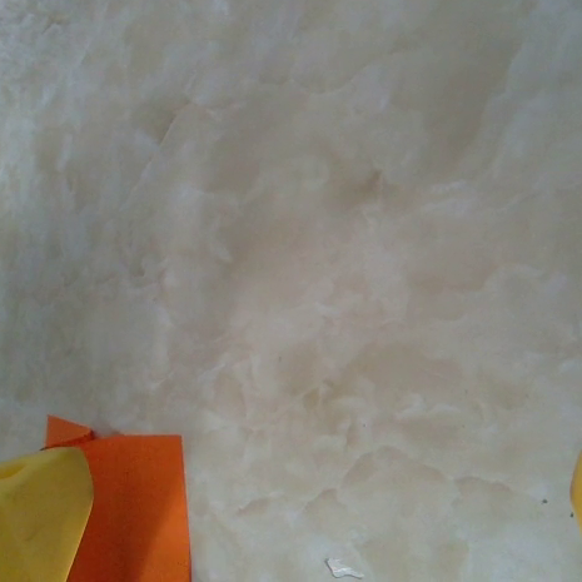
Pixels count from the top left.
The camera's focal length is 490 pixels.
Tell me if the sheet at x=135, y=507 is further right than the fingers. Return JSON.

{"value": false}

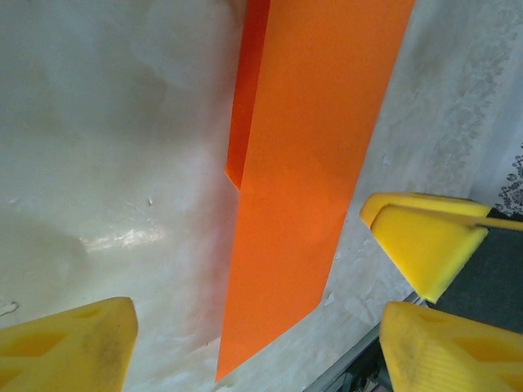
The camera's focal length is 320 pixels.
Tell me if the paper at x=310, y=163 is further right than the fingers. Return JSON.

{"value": true}

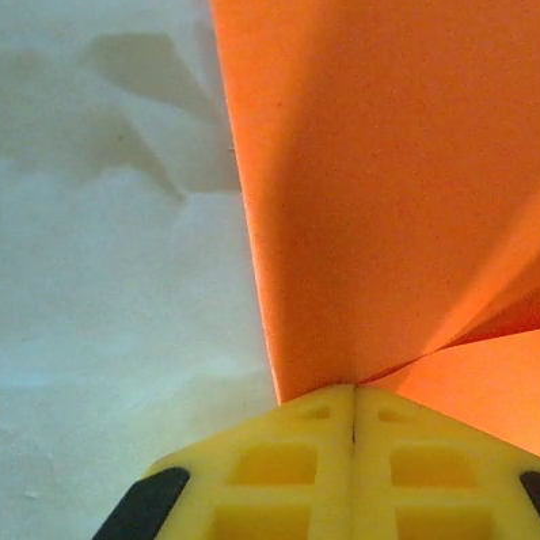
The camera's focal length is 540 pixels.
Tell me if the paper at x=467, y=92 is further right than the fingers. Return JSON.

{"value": true}

